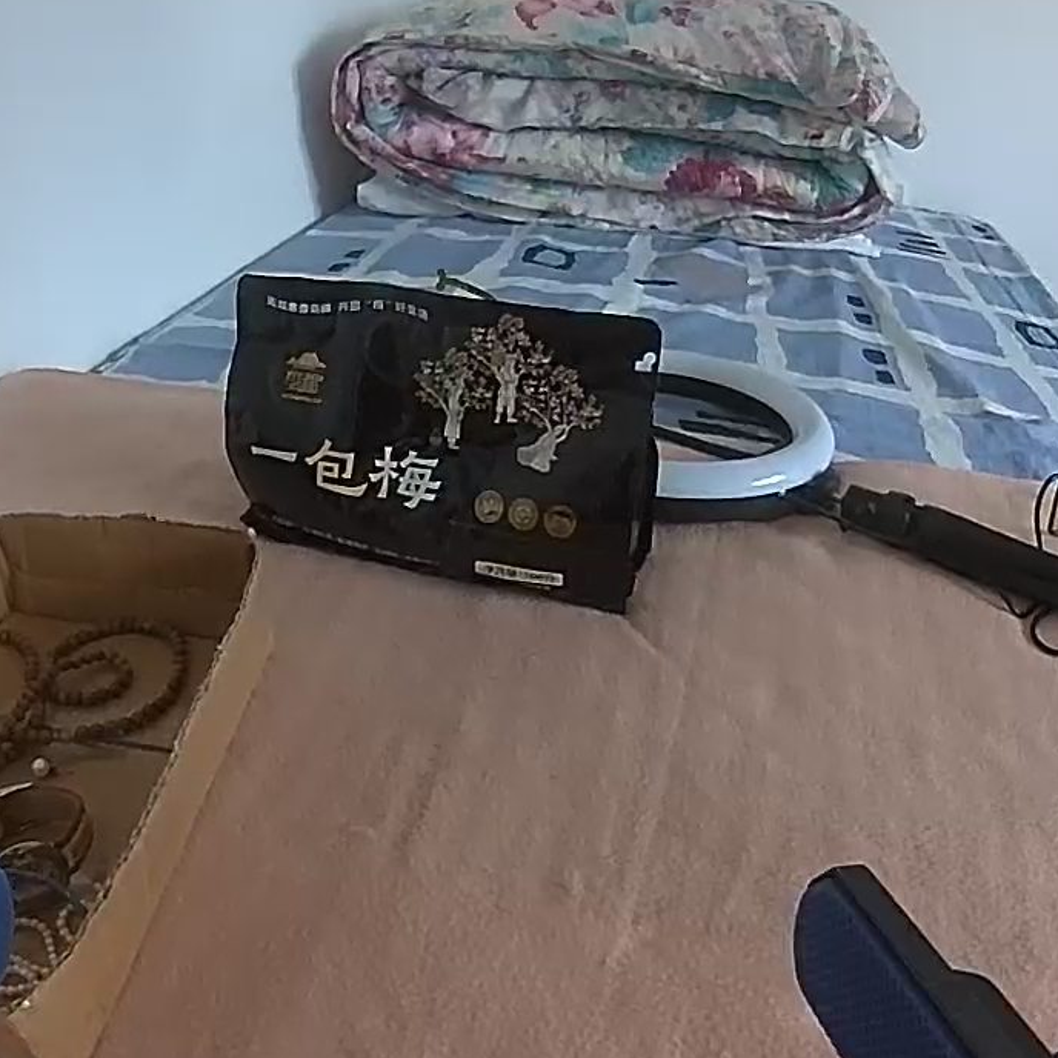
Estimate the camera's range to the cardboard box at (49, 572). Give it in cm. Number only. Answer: 47.7
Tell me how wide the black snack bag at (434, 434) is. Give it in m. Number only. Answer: 0.145
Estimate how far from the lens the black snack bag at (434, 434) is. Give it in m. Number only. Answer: 0.488
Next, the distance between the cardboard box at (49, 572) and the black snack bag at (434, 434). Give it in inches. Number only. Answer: 8.5
